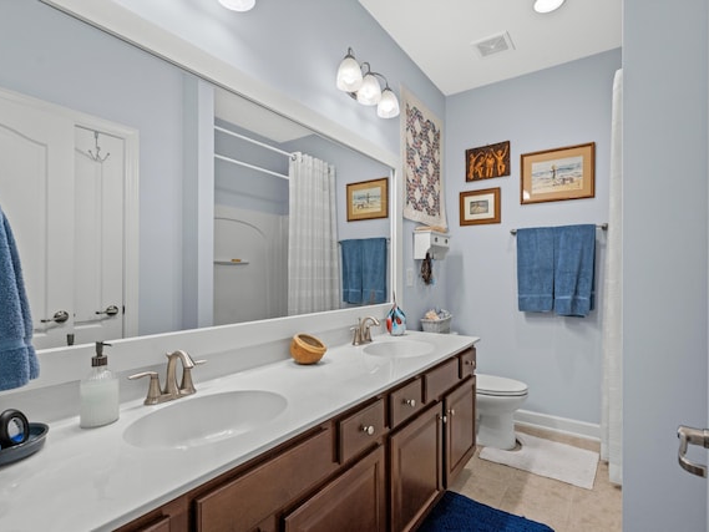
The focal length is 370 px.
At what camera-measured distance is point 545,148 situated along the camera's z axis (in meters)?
2.67

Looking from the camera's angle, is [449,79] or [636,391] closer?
[636,391]

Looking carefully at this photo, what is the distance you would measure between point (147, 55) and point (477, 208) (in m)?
2.45

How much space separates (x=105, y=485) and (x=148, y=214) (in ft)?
2.50

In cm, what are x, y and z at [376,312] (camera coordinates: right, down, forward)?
(14, 28, 221)

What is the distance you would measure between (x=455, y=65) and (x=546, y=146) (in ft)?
2.93

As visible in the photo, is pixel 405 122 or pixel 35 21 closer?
pixel 35 21

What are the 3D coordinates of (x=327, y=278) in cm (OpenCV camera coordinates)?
(-14, 6, 190)

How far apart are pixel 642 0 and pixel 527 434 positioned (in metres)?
2.59

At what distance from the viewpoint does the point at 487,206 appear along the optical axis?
9.51 ft

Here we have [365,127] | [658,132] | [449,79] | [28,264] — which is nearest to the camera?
[28,264]

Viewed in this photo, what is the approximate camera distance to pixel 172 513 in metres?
0.66

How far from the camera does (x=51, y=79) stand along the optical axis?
0.96 metres

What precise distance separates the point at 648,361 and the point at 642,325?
0.36 feet

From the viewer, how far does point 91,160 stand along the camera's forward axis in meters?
1.02

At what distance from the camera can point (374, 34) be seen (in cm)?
222

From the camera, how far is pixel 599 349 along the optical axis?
2.50 metres

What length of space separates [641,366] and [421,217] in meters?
1.74

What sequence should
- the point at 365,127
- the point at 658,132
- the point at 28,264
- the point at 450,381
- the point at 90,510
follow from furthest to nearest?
the point at 365,127 → the point at 450,381 → the point at 658,132 → the point at 28,264 → the point at 90,510

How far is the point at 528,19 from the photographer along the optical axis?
2.16 metres

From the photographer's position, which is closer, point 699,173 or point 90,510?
point 90,510

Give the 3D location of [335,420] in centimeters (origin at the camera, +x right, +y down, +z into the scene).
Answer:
(-5, 44, 104)

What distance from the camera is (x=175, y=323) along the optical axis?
1210 millimetres
